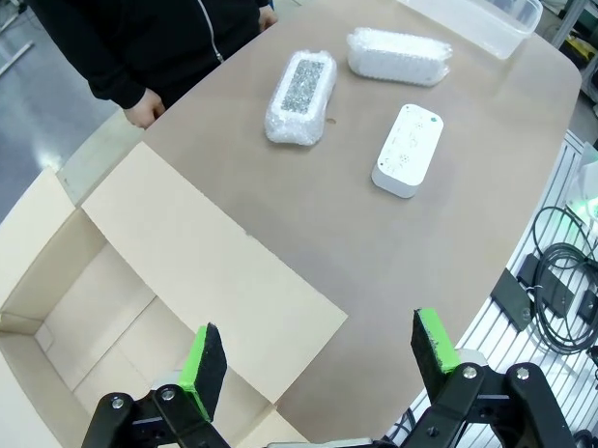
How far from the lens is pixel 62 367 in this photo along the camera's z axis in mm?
429

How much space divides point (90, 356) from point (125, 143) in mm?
1384

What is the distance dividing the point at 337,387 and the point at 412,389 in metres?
0.103

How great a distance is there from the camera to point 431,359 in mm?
106

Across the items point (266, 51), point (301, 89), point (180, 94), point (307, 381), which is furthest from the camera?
point (180, 94)

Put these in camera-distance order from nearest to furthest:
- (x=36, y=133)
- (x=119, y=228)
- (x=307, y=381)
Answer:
(x=119, y=228) → (x=307, y=381) → (x=36, y=133)

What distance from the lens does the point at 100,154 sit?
1562 millimetres

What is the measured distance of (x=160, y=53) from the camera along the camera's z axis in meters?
0.577

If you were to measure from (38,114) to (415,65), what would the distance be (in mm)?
2140

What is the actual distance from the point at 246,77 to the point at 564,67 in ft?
2.396

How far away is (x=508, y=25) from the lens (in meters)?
0.491

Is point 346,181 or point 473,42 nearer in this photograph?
point 346,181

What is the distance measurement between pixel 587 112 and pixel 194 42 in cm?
222.0

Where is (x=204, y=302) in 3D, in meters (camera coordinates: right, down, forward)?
(-0.101, 0.084, 0.358)

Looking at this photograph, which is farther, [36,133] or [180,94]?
[36,133]

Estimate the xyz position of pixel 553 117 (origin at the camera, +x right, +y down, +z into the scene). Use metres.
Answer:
(0.509, -0.214, 0.546)

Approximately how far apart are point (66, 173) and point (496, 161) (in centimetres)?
187.3

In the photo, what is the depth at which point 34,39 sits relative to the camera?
1891mm

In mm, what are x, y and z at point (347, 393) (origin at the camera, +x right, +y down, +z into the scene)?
(64, 223, 421)

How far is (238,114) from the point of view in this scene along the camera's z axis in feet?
1.826

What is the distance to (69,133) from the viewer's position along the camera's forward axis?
1.573m

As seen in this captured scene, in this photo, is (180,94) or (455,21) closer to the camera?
(455,21)

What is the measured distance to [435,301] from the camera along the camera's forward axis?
454 mm
